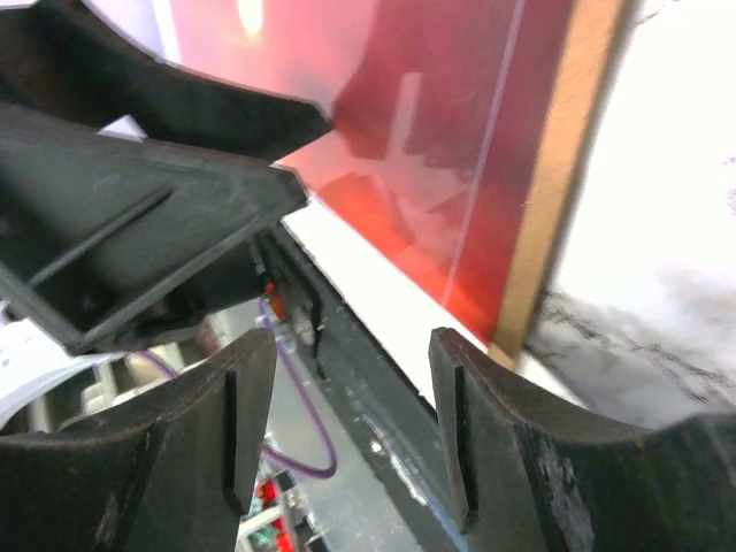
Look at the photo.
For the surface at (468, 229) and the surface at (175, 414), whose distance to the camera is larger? the surface at (468, 229)
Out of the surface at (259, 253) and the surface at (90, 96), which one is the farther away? the surface at (259, 253)
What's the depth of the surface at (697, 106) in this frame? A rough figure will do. about 83 millimetres
